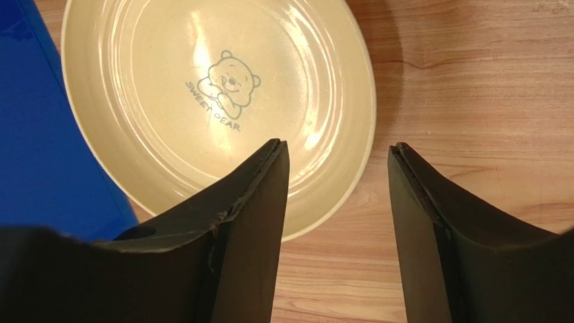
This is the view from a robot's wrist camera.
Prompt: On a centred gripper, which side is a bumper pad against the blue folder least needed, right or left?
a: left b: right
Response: b

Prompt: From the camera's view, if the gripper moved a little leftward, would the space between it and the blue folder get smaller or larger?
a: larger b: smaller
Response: b

